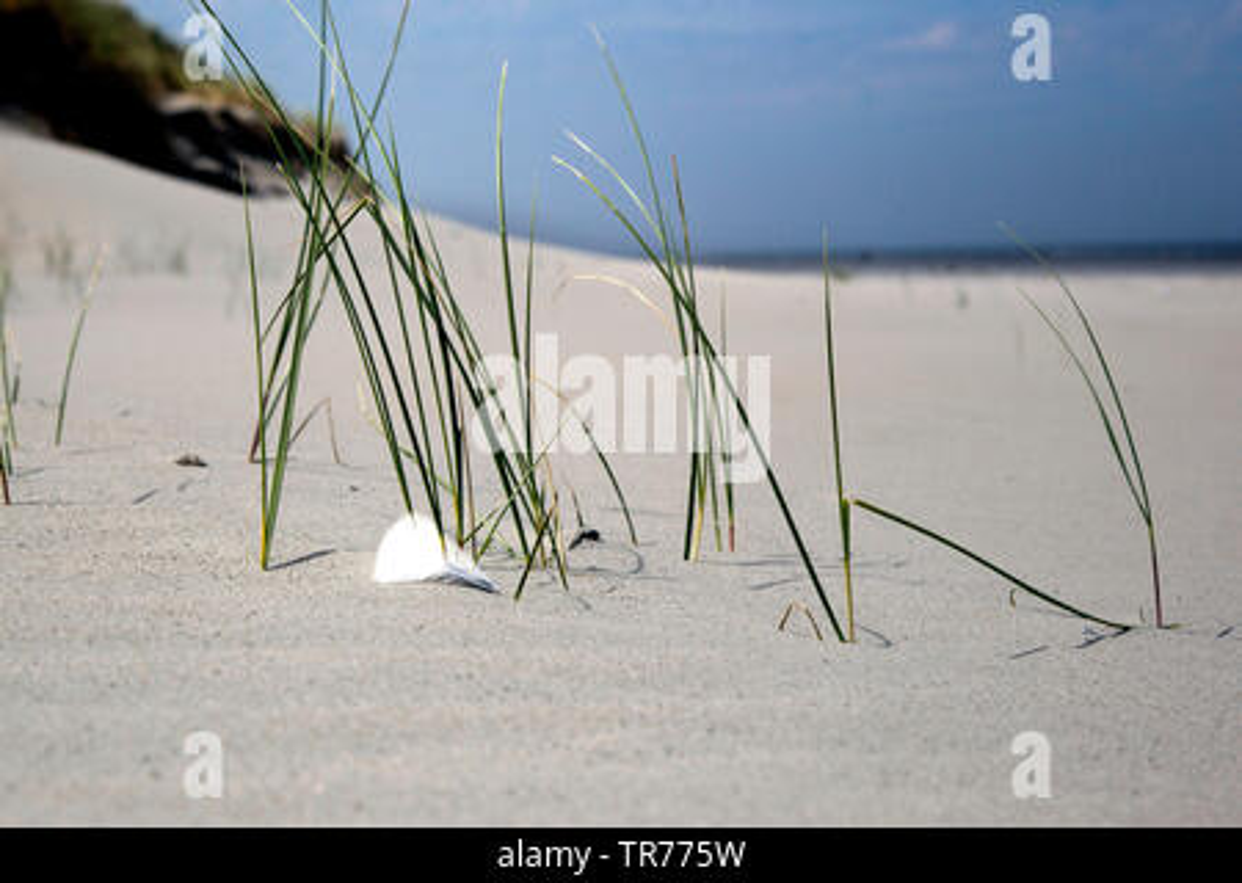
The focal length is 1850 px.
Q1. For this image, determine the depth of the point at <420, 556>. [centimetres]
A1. 99.5cm

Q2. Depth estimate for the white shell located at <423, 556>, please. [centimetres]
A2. 99.6cm

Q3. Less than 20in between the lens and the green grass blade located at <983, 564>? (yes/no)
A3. no

